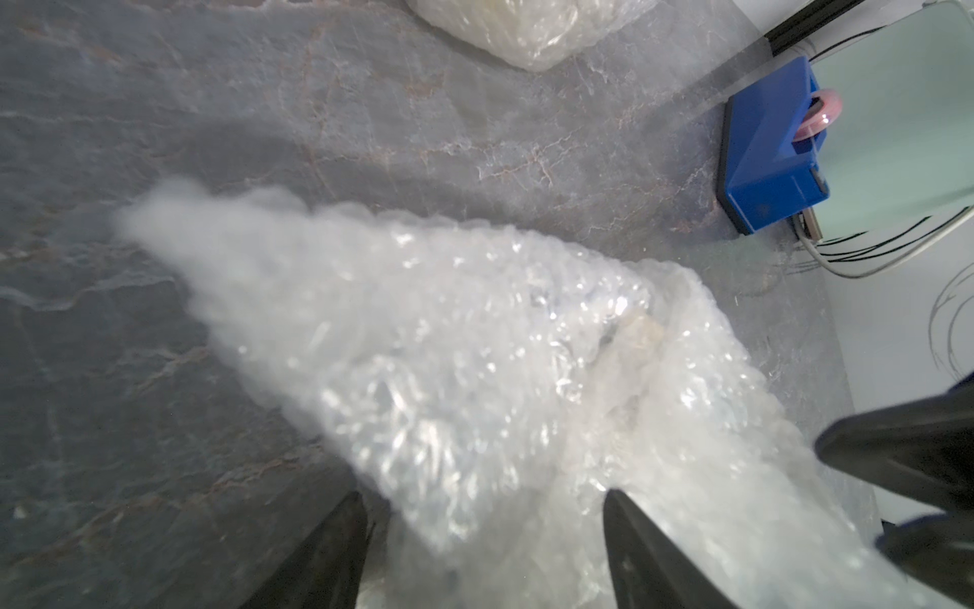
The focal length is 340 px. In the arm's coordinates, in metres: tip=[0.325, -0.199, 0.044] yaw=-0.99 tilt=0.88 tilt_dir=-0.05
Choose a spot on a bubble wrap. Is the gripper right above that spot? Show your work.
Bubble wrap: at (532, 32)
Where the gripper would land: (425, 471)
Offset right in the image ~ 0.012 m
Offset up in the image ~ 0.143 m
Image right, in the arm's axes = (cos(yaw), sin(yaw)) = (cos(-0.99), sin(-0.99)) = (0.549, -0.836)
Image up, in the arm's axes = (-sin(yaw), cos(yaw)) = (0.836, 0.549)
Move = offset right * image right + offset up * image up = 0.012 * (0.549, -0.836) + 0.143 * (0.836, 0.549) = (0.126, 0.068) m
Target = tip + move = (0.325, -0.199) + (0.126, 0.068) = (0.451, -0.131) m
Length of the move = sqrt(0.126**2 + 0.068**2) = 0.143 m
Lined up (within 0.02 m)? 0.143 >= 0.02, so no
